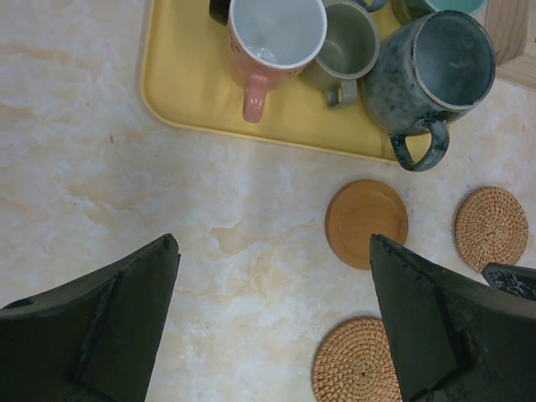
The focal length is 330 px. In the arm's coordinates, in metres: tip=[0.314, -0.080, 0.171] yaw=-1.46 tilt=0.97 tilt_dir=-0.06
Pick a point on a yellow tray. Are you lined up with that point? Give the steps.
Yellow tray: pixel (188, 88)
Going straight down, the gripper lands at: (237, 235)
Error right in the picture ≈ -0.045 m
Error up in the picture ≈ 0.132 m
Picture right, in the arm's axes = (cos(yaw), sin(yaw)) = (cos(-1.46), sin(-1.46)) = (0.111, -0.994)
Picture up, in the arm's axes = (-sin(yaw), cos(yaw)) = (0.994, 0.111)
Move = error right * picture right + error up * picture up = -0.045 * (0.111, -0.994) + 0.132 * (0.994, 0.111) = (0.126, 0.059) m
Target = tip + move = (0.314, -0.080) + (0.126, 0.059) = (0.440, -0.021) m
Length of the move = sqrt(0.126^2 + 0.059^2) = 0.139 m
Lined up (within 0.02 m)? 0.139 >= 0.02, so no
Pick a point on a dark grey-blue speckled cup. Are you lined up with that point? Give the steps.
Dark grey-blue speckled cup: pixel (432, 73)
Going straight down, the gripper lands at: (237, 235)
Error right in the picture ≈ 0.175 m
Error up in the picture ≈ 0.150 m
Picture right, in the arm's axes = (cos(yaw), sin(yaw)) = (cos(-1.46), sin(-1.46)) = (0.111, -0.994)
Picture up, in the arm's axes = (-sin(yaw), cos(yaw)) = (0.994, 0.111)
Move = error right * picture right + error up * picture up = 0.175 * (0.111, -0.994) + 0.150 * (0.994, 0.111) = (0.169, -0.157) m
Target = tip + move = (0.314, -0.080) + (0.169, -0.157) = (0.483, -0.237) m
Length of the move = sqrt(0.169^2 + (-0.157)^2) = 0.231 m
Lined up (within 0.02 m)? 0.231 >= 0.02, so no
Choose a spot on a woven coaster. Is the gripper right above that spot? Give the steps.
Woven coaster: pixel (353, 364)
Going straight down, the gripper lands at: (237, 235)
Error right in the picture ≈ 0.116 m
Error up in the picture ≈ -0.128 m
Picture right, in the arm's axes = (cos(yaw), sin(yaw)) = (cos(-1.46), sin(-1.46)) = (0.111, -0.994)
Picture up, in the arm's axes = (-sin(yaw), cos(yaw)) = (0.994, 0.111)
Move = error right * picture right + error up * picture up = 0.116 * (0.111, -0.994) + (-0.128) * (0.994, 0.111) = (-0.114, -0.130) m
Target = tip + move = (0.314, -0.080) + (-0.114, -0.130) = (0.200, -0.210) m
Length of the move = sqrt((-0.114)^2 + (-0.130)^2) = 0.173 m
Lined up (within 0.02 m)? 0.173 >= 0.02, so no
